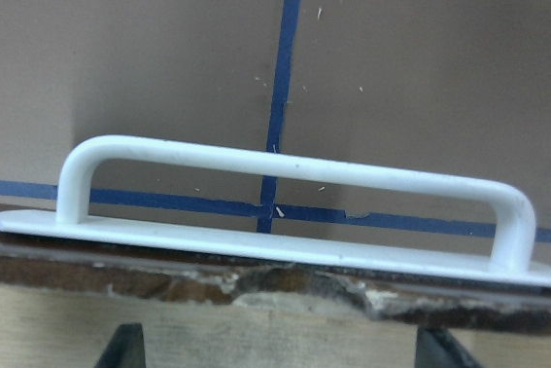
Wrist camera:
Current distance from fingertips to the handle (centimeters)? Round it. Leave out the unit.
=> 9
